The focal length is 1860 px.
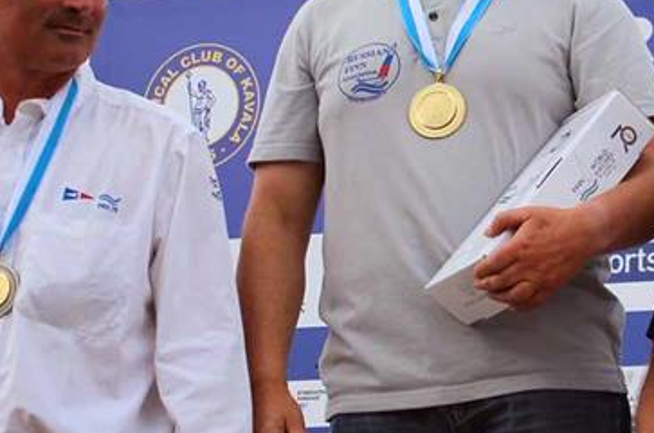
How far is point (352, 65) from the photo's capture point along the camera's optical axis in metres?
3.03

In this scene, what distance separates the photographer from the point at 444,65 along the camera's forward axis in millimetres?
2926

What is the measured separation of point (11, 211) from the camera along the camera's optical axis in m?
2.79

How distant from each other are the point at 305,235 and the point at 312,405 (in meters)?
1.87

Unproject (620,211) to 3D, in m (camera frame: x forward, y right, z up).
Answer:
(2.74, 0.44, 0.01)

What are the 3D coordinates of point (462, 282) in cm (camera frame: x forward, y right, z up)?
(267, 19, -9)

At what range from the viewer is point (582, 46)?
116 inches

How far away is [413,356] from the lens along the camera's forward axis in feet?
9.25

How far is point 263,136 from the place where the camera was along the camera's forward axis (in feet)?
10.3

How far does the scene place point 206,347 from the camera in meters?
2.77

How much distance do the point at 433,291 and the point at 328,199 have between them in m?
0.37

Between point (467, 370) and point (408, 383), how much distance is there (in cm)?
9

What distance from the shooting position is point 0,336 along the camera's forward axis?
2.70 m

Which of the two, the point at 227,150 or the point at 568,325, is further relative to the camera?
the point at 227,150

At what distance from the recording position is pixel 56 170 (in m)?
2.86

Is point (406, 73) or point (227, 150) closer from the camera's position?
point (406, 73)

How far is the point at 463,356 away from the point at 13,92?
83 centimetres

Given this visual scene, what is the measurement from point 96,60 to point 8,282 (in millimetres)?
2702

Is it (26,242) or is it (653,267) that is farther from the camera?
(653,267)

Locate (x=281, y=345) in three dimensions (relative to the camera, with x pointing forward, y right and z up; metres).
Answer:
(3.03, -0.07, -0.21)

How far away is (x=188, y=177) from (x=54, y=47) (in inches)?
11.6
